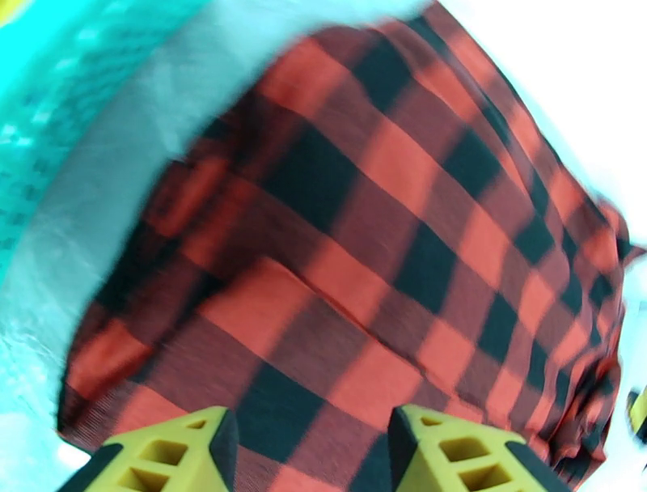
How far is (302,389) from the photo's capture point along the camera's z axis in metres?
0.144

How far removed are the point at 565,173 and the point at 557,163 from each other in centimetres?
1.3

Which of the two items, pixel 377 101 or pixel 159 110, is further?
pixel 377 101

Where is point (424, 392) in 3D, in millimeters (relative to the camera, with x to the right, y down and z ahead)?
(61, 77, 172)

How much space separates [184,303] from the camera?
0.412 ft

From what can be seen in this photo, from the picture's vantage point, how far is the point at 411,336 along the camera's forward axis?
170mm

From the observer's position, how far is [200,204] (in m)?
0.130

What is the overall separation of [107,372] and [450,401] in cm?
18.7

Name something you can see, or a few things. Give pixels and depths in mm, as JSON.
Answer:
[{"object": "teal basket", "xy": [48, 105], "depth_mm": 67}, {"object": "red-and-black plaid garment", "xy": [388, 243], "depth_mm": 164}]

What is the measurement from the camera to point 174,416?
119mm

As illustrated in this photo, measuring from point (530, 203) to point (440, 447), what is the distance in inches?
8.91

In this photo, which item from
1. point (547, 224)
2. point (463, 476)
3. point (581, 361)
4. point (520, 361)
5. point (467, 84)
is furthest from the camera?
point (581, 361)

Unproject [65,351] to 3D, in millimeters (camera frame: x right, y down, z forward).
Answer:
(-107, 41, 109)

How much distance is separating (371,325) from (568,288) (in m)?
0.211

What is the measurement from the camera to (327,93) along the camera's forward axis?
0.152 metres

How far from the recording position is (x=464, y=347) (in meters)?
0.187

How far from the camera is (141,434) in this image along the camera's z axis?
2.61 inches

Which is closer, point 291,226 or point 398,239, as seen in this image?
point 291,226
